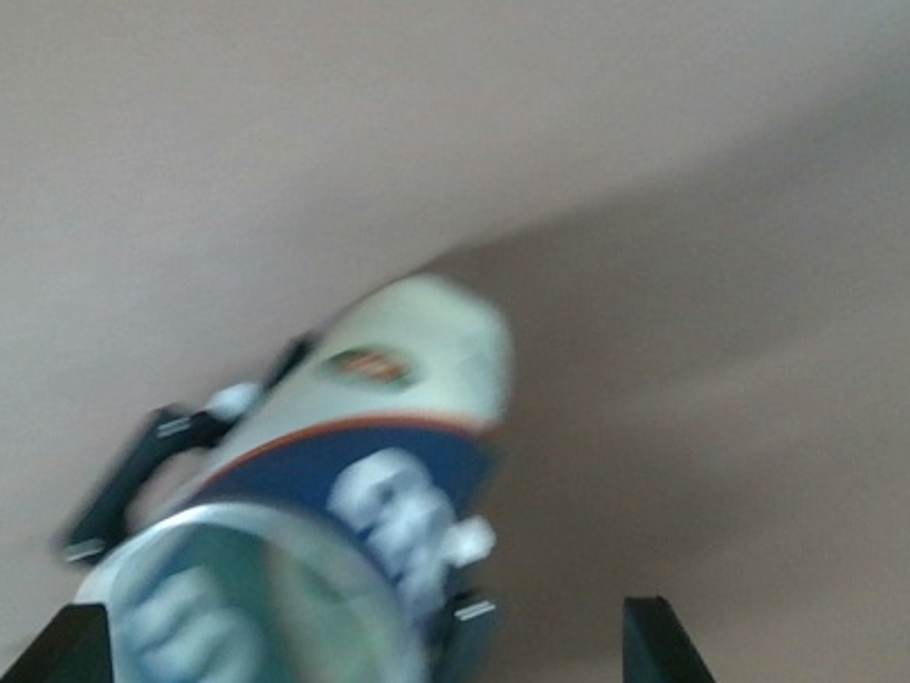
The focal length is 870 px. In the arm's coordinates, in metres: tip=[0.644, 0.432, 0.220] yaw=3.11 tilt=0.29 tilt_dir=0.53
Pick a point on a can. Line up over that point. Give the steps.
Can: at (277, 607)
Going straight down, the gripper lands at: (474, 400)
Error right in the image: about -0.031 m
Error up in the image: about -0.021 m
Image right, in the arm's axes = (cos(yaw), sin(yaw)) = (cos(3.11), sin(3.11)) = (-1.000, 0.032)
Image up, in the arm's axes = (-sin(yaw), cos(yaw)) = (-0.032, -1.000)
Move = error right * image right + error up * image up = -0.031 * (-1.000, 0.032) + (-0.021) * (-0.032, -1.000) = (0.032, 0.020) m
Goal = tip + move = (0.644, 0.432) + (0.032, 0.020) = (0.676, 0.452) m
Length of the move = sqrt(0.032^2 + 0.020^2) = 0.038 m
Lined up before moving (within 0.02 m)? 0.038 >= 0.02, so no
